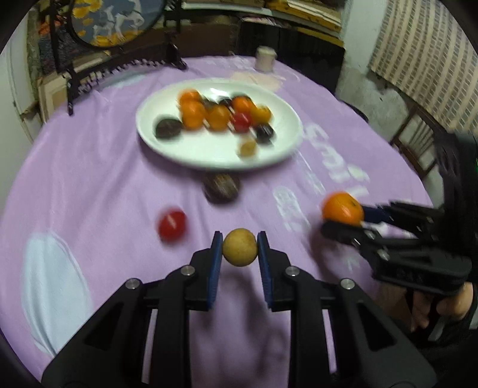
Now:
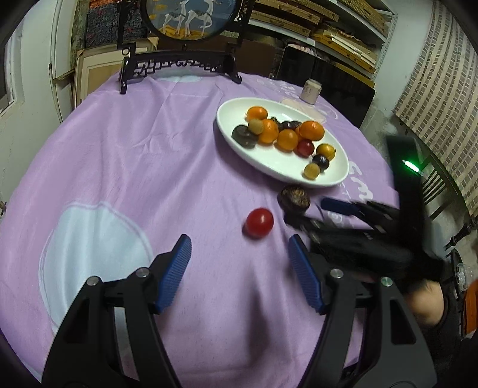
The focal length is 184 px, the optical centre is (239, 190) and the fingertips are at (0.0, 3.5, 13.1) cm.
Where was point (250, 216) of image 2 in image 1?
[156, 220]
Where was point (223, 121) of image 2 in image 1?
[144, 117]
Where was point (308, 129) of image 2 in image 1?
[237, 99]
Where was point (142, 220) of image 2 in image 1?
[72, 241]
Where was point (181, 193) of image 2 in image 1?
[101, 207]
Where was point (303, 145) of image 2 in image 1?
[239, 120]
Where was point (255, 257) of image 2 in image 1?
[171, 261]
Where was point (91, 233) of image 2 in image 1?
[43, 259]
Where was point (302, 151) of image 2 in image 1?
[238, 127]
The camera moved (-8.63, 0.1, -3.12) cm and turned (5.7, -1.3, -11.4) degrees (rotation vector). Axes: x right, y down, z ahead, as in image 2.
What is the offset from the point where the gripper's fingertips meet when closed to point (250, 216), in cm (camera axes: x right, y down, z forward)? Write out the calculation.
Same point in image 1: (156, 220)
Lens distortion: small
With the camera's turn undone = (156, 220) rotated by (-5.7, 1.3, 11.4) degrees = (153, 222)
Disparity in x = 153 - 250 = -97 px
Pixels from centre = 153 - 239 = -86 px
Depth = (focal length × move right - pixels from centre × move ahead) / disparity = (184 × (-8.63) - (-86) × (-3.12)) / (-97) = (-1587.92 - 268.32) / (-97) = -1856.24 / (-97) = 19.1 cm
Right of the camera = (x - centre x) × depth / focal length = (250 - 239) × 19.1 / 184 = 1.1 cm
Down from the camera = (y - centre y) × depth / focal length = (216 - 190) × 19.1 / 184 = 2.7 cm
From the fingertips = (right, down, depth) - fingertips = (1.1, 2.7, 19.1) - (0.0, 3.5, 13.1) = (1.1, -0.8, 6.0) cm
Between the fingers? no
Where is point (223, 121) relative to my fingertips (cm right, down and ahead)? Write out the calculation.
Same point in image 1: (144, 117)
Lens distortion: too large to triangulate
Depth ≈ 28.3 cm
Right of the camera ≈ -2.5 cm
Down from the camera ≈ -11.0 cm
From the fingertips = (right, down, depth) - fingertips = (-2.5, -11.0, 28.3) - (0.0, 3.5, 13.1) = (-2.5, -14.5, 15.2) cm
Between the fingers? no
